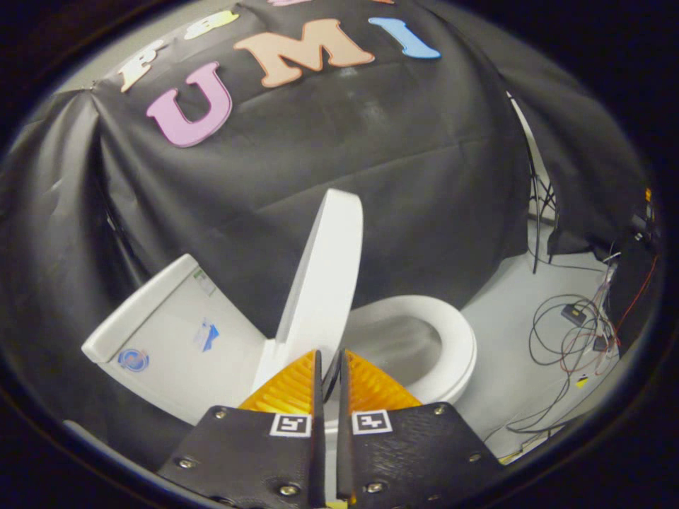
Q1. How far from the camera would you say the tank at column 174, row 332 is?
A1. 0.301 m

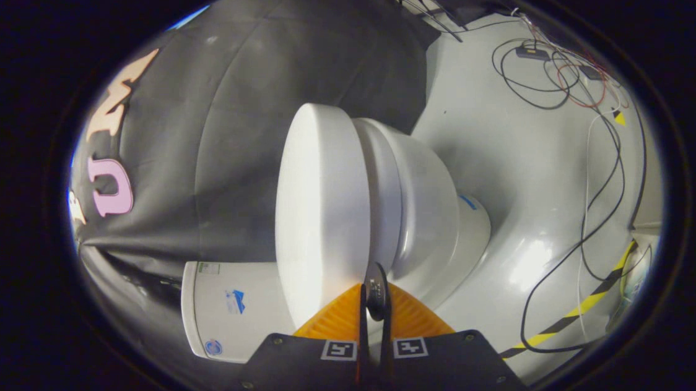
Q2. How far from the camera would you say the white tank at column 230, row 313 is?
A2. 0.326 m

